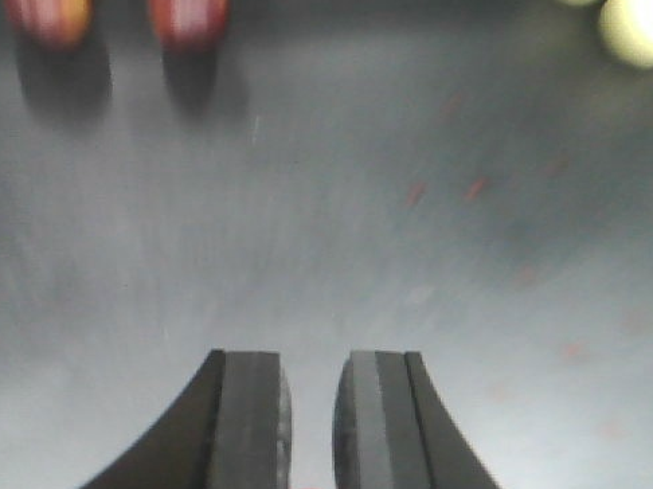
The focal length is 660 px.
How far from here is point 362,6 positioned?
61.0 centimetres

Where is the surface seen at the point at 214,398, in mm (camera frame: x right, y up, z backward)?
(-16, -22, -95)

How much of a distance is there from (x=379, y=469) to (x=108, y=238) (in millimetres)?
407

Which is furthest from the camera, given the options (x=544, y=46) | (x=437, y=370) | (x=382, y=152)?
(x=544, y=46)

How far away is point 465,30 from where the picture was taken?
0.609 m

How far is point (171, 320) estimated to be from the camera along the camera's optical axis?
1.420ft

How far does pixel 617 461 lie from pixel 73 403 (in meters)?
0.335

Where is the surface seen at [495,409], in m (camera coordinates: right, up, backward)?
(0.107, -0.105, -0.429)

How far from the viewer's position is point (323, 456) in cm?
40.1

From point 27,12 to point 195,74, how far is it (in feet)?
0.427

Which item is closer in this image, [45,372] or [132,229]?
[45,372]

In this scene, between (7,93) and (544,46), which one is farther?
(544,46)

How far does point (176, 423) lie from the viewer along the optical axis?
0.290 ft

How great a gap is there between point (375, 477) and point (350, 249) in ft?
1.298

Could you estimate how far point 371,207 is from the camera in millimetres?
496

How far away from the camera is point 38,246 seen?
44.7 cm

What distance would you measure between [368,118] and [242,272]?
17.6 centimetres

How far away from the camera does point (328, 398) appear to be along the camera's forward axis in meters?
0.420

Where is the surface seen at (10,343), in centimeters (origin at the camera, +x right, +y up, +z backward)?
(-19.6, -6.1, -41.2)

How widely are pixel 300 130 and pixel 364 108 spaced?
61 mm

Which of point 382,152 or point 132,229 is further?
point 382,152

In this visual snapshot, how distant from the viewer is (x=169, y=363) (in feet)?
1.373

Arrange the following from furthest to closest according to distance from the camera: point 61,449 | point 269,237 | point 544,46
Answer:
point 544,46 > point 269,237 > point 61,449
